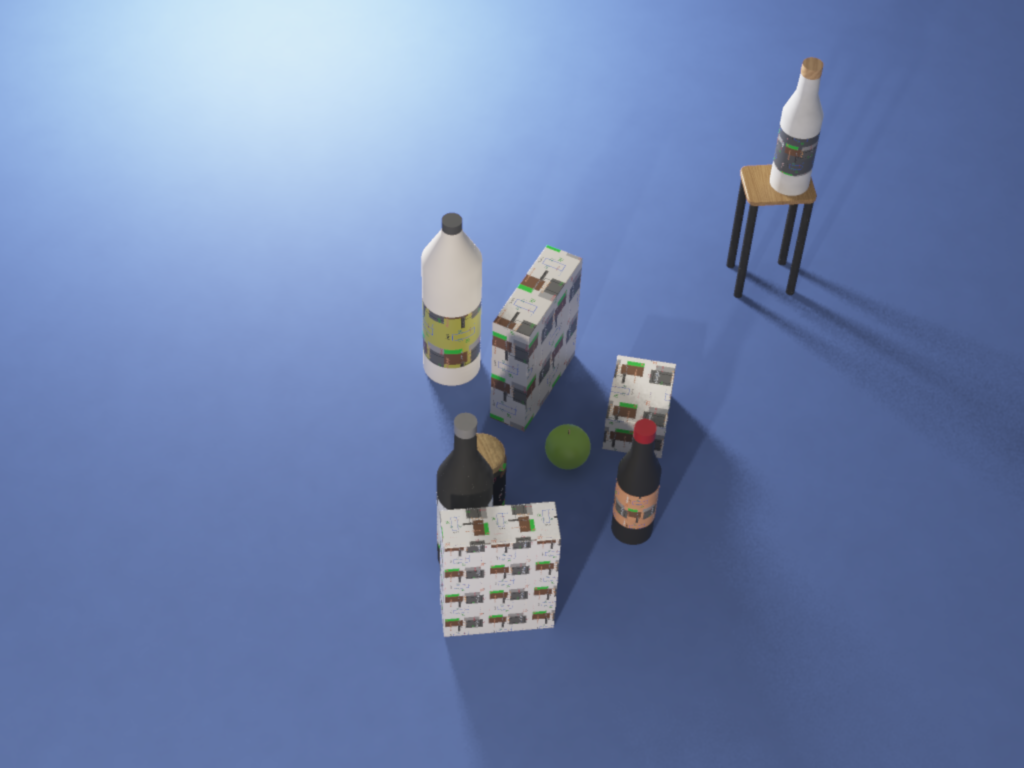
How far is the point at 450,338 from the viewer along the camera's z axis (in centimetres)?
264.0

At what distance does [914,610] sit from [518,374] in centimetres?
64.9

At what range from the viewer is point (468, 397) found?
2708 mm

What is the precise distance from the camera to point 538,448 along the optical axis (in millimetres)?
2649

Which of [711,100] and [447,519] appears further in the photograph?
[711,100]

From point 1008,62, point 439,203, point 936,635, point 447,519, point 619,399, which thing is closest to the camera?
point 447,519

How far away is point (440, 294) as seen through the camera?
2.571 m

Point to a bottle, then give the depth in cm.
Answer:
(451, 304), 258.3 cm

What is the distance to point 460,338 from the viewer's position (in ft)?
8.672

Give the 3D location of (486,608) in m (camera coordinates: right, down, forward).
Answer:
(-0.034, 0.301, 2.392)

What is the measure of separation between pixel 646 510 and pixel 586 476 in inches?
6.37

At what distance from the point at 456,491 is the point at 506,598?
161mm

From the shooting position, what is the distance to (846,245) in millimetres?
2940

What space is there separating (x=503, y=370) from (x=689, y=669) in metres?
0.509

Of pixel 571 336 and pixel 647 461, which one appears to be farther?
pixel 571 336

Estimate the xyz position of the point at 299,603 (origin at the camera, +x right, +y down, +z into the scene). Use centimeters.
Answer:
(-29.4, 30.3, 246.2)

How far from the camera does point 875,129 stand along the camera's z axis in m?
3.126

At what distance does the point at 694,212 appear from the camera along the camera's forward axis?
2980 mm
